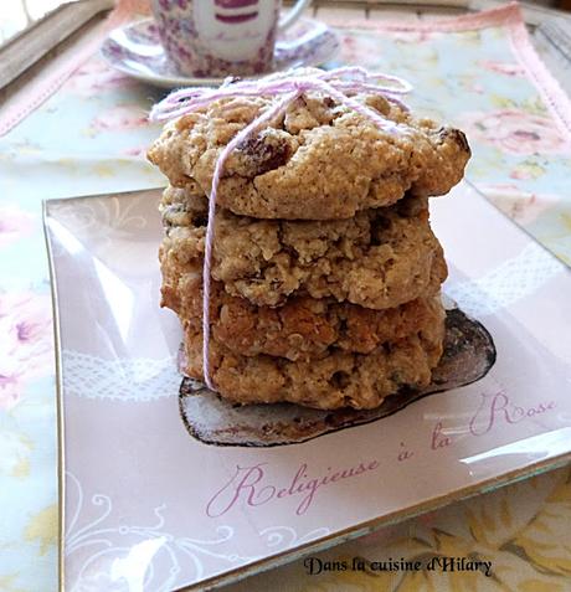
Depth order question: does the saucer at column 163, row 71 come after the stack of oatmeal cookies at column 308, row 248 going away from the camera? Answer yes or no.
yes
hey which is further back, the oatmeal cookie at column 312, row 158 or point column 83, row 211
point column 83, row 211
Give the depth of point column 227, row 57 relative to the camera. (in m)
about 0.518 m
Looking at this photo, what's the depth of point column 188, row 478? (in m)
about 0.294 m
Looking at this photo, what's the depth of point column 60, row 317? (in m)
about 0.345 m
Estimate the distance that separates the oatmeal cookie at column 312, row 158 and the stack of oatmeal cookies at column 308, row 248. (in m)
about 0.025 m
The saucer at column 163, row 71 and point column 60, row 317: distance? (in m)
about 0.228 m
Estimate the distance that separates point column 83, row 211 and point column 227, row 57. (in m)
about 0.153 m
